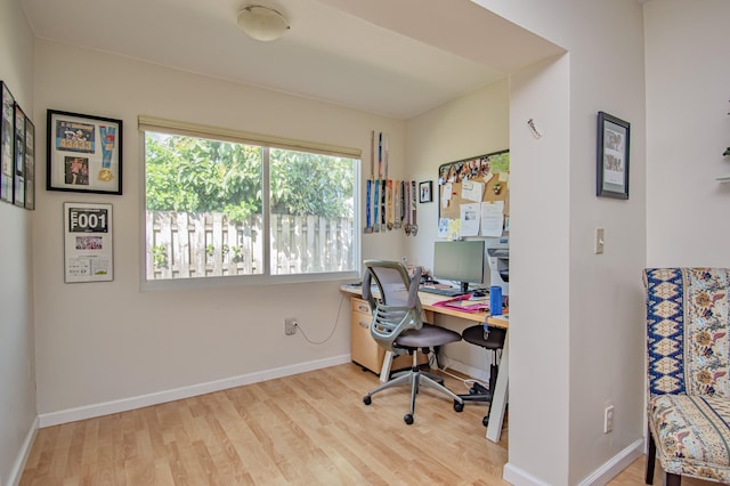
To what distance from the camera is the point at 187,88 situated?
2766 millimetres

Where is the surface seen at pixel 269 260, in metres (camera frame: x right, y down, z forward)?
(-0.81, 0.15, 3.17)

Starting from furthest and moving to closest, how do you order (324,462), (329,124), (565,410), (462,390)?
1. (329,124)
2. (462,390)
3. (324,462)
4. (565,410)

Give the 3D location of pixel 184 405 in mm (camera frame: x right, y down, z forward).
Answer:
(-1282, 1152, 2654)

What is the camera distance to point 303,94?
3.20m

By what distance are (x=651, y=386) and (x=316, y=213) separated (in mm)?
2636

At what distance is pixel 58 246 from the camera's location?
237 cm

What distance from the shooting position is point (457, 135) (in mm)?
3271

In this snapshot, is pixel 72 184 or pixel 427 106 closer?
pixel 72 184

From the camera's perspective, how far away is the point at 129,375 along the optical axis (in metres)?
2.59

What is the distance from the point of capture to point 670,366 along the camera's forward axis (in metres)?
1.67

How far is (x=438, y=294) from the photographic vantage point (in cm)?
288

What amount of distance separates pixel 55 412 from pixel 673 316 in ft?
11.5

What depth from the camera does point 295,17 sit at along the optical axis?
81.4 inches

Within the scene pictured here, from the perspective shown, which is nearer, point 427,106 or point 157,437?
point 157,437

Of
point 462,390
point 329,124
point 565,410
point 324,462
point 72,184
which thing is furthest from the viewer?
point 329,124

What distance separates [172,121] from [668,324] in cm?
319

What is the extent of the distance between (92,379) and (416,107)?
3.32 metres

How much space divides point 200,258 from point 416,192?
206cm

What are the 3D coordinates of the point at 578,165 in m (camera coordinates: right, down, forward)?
(0.91, -0.33, 1.59)

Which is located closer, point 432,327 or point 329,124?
point 432,327

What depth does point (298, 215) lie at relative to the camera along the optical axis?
3338 mm

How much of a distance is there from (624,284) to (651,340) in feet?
0.93
